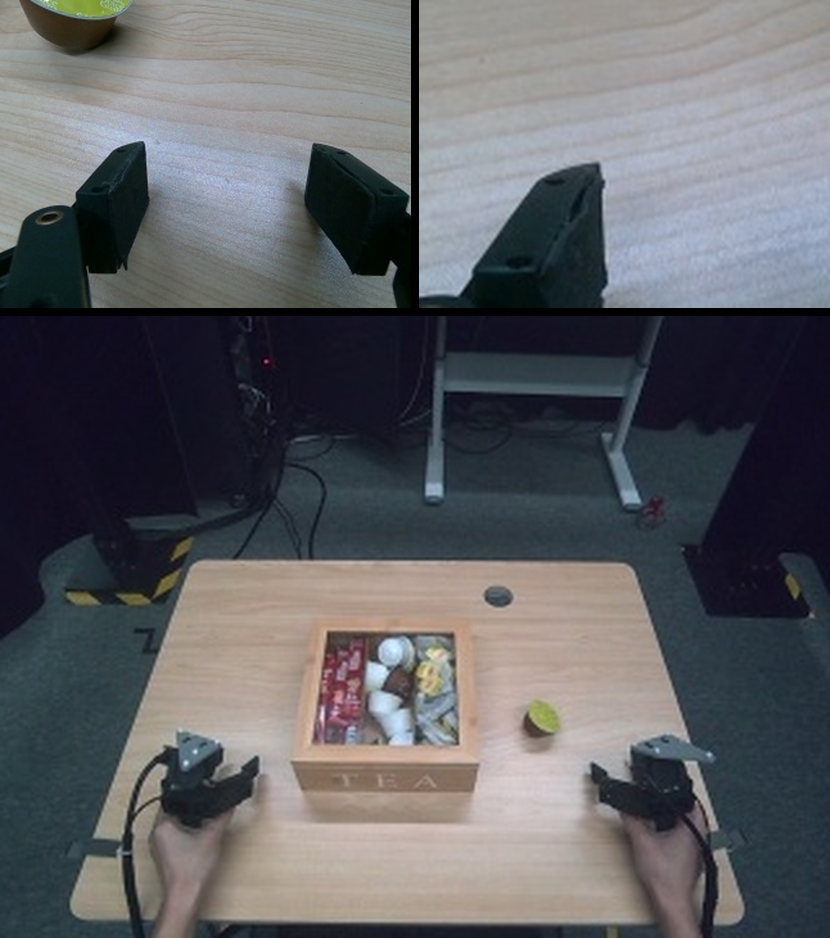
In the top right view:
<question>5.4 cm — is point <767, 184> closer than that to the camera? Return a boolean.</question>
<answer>false</answer>
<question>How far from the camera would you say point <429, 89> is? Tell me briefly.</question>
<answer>Around 14.9 cm.</answer>
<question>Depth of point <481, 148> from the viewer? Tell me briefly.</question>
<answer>It's roughly 13.9 cm from the lens.</answer>
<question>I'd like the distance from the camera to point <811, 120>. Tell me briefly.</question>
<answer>Looks like 13.7 cm.</answer>
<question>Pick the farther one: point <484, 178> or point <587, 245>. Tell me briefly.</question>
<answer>Point <484, 178> lies farther out.</answer>
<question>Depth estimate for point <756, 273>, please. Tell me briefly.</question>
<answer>11.7 cm.</answer>
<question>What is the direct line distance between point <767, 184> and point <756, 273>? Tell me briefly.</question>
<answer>Roughly 2.1 cm in a straight line.</answer>
